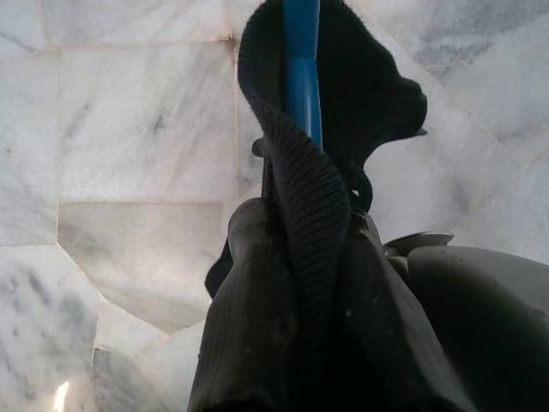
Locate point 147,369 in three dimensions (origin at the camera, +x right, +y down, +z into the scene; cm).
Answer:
(-25.1, 32.0, 67.8)

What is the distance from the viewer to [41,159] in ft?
2.27

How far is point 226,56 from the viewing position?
2.141 ft

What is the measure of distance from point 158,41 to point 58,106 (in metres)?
0.24

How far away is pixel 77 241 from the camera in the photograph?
2.252 ft

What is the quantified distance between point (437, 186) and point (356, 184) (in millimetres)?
557

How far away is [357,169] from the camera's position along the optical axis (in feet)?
0.49

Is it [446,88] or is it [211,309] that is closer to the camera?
[211,309]

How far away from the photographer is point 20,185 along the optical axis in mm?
698

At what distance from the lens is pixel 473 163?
626 mm

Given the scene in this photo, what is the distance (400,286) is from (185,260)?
0.64 m

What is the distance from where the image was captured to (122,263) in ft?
2.22

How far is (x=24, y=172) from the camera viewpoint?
69.7 cm

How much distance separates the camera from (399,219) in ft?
2.09

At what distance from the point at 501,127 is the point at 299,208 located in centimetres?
70.7

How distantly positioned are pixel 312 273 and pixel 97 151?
727mm

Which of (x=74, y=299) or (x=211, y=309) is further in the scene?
(x=74, y=299)

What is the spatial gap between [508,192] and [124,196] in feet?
2.37

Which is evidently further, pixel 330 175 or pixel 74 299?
pixel 74 299

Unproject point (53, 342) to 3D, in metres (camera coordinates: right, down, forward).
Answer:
(-0.450, 0.274, 0.697)

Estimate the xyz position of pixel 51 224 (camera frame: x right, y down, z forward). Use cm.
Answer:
(-45.2, 3.4, 69.2)
